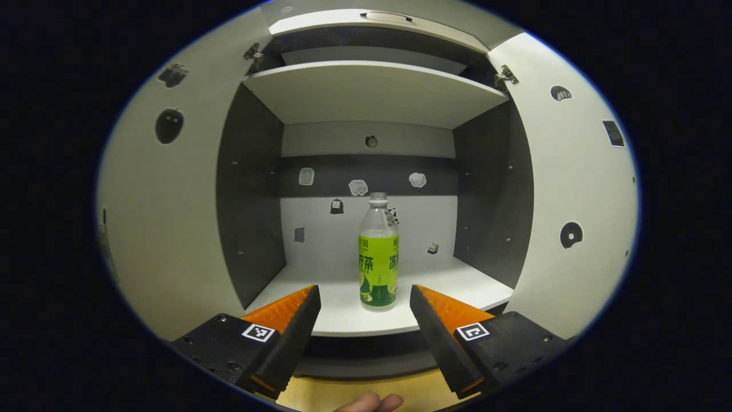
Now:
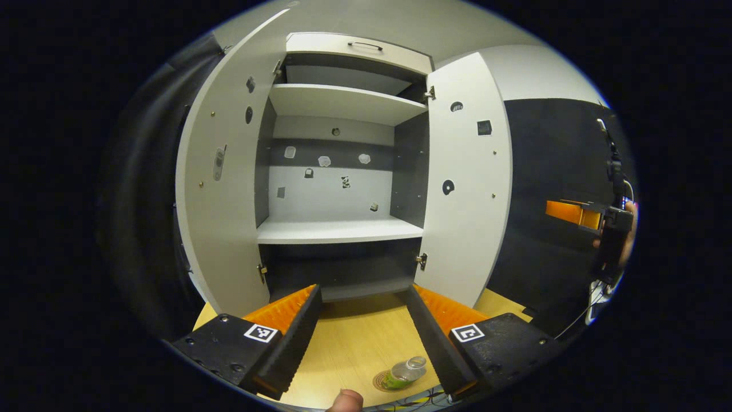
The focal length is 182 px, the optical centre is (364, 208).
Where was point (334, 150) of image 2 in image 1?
[370, 169]
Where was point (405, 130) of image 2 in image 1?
[472, 134]
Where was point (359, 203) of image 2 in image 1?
[411, 245]
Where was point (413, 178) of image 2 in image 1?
[496, 207]
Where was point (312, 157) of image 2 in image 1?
[340, 182]
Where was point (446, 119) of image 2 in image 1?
[548, 113]
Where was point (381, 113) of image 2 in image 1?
[430, 108]
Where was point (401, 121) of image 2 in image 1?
[464, 120]
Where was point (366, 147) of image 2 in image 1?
[418, 163]
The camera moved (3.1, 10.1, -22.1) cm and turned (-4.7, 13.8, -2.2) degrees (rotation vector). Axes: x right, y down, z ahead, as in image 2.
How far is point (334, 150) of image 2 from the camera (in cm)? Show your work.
In image 1: (370, 169)
Lens distortion: too large to triangulate
Depth by eye: about 65.1 cm
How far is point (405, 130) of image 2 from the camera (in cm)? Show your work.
In image 1: (472, 134)
Lens distortion: too large to triangulate
Depth by eye: about 62.3 cm
